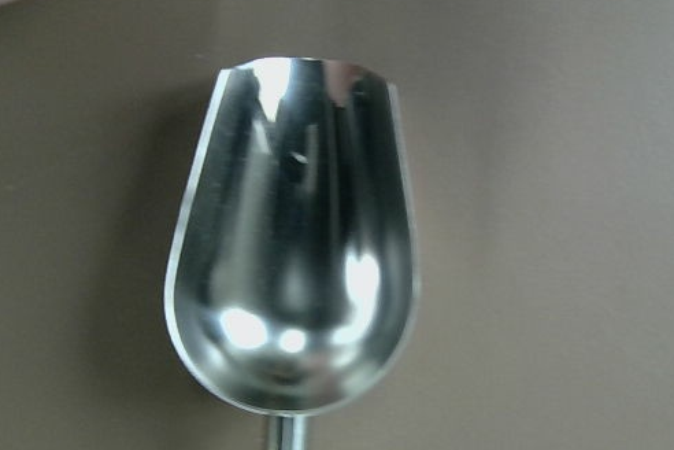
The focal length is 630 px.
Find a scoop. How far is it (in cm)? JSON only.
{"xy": [291, 281], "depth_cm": 26.7}
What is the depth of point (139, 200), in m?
0.281
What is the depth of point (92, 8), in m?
0.269
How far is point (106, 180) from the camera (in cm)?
27.9
